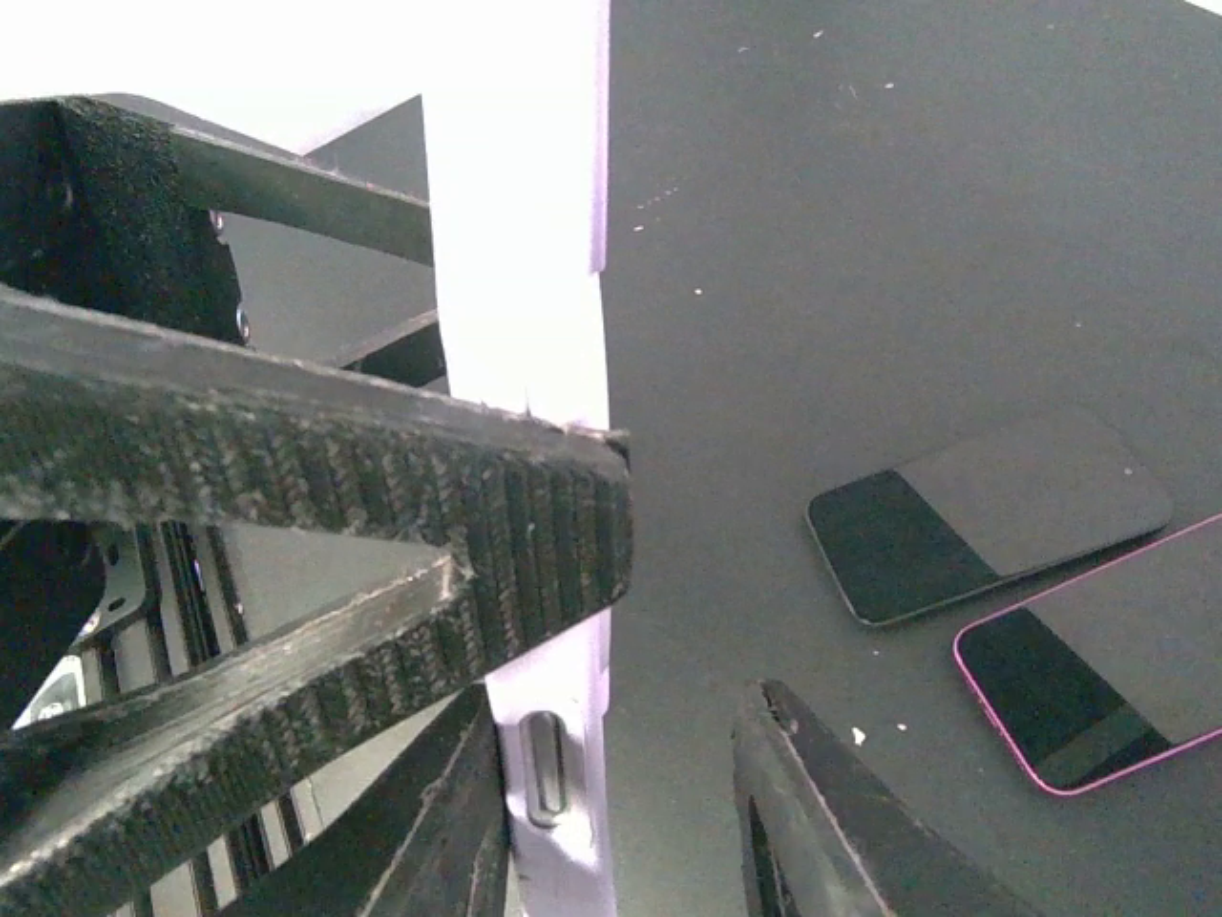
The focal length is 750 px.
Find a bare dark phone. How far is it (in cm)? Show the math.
Pixel: (984, 518)
Edge pixels: (830, 568), (1128, 462)
Apparent size = sqrt((1128 - 830)^2 + (568 - 462)^2) = 316 px
Actual size: about 14.2 cm
Distance from the camera = focal length * actual size / apparent size = 750 * 14.2 / 316 = 33.7 cm
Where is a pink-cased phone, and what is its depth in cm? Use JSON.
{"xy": [1098, 660], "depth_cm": 29.8}
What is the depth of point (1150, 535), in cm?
32.2
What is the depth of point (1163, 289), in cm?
38.4
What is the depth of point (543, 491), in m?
0.056
